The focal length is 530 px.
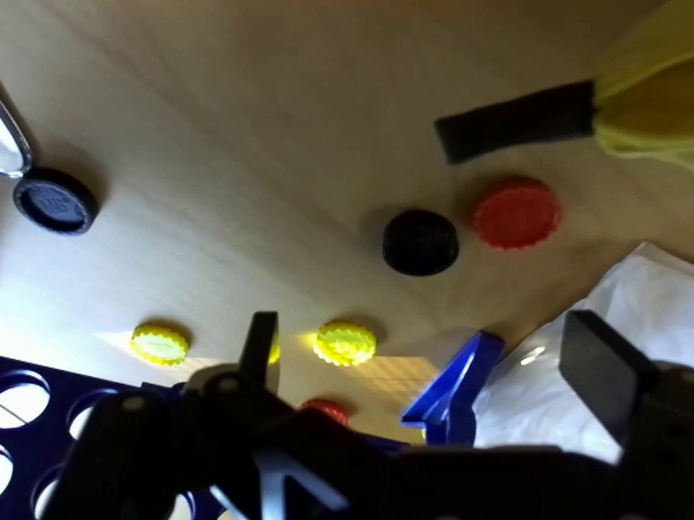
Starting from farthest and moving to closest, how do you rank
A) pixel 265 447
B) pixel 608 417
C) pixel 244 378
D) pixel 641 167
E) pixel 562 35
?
pixel 641 167
pixel 562 35
pixel 608 417
pixel 244 378
pixel 265 447

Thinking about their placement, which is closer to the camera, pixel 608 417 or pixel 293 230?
pixel 608 417

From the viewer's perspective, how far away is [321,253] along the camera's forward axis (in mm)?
232

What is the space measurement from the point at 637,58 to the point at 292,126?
10.4cm

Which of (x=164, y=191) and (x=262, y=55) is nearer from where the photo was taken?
(x=262, y=55)

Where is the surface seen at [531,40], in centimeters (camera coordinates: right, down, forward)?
(5.4, -6.5, 15.9)

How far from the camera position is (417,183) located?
0.655 ft

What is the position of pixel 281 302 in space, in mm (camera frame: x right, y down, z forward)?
(-32, 21, 260)

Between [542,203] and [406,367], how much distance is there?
0.132 meters

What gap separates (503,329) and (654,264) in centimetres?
7.3

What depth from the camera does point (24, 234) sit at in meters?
0.237

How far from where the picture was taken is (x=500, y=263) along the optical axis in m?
0.228

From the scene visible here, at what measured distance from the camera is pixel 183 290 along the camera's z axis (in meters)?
0.259

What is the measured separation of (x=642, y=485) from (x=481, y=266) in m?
0.155

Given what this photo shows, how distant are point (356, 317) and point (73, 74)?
16.0 cm

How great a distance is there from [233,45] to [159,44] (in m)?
0.024

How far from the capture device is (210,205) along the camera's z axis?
21.5cm

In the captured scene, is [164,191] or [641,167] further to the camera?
[164,191]

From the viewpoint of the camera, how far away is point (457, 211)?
20.9 centimetres

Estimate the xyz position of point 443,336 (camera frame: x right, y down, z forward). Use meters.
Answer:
(0.049, 0.039, 0.270)

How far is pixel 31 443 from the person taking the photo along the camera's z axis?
20.4 cm

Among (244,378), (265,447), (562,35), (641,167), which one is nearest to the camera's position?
(265,447)

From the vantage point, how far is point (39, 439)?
0.676 feet
